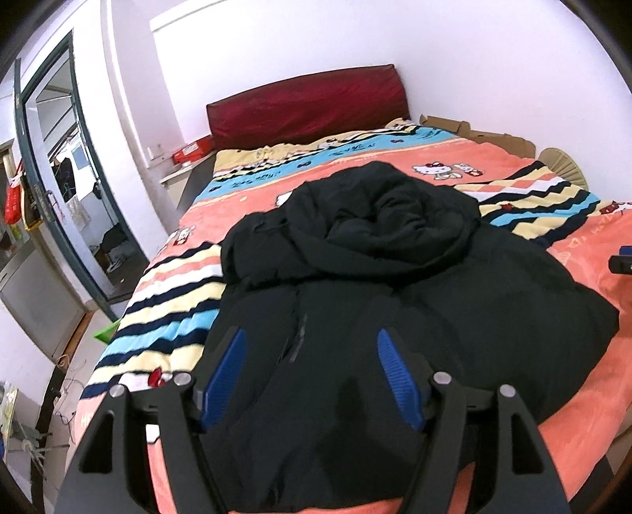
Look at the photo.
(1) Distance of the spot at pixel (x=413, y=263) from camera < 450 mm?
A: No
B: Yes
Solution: B
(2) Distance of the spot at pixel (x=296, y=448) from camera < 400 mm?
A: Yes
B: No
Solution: A
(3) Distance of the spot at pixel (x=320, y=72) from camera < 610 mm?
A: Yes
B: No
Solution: B
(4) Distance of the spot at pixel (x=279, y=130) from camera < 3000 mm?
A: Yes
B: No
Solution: A
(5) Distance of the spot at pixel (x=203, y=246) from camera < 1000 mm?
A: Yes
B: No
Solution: A
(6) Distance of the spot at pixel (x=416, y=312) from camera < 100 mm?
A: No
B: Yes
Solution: A
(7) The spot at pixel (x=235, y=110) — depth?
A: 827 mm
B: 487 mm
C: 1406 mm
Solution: C
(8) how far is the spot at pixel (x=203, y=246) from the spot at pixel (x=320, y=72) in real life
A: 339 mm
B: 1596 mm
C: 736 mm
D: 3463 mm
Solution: B
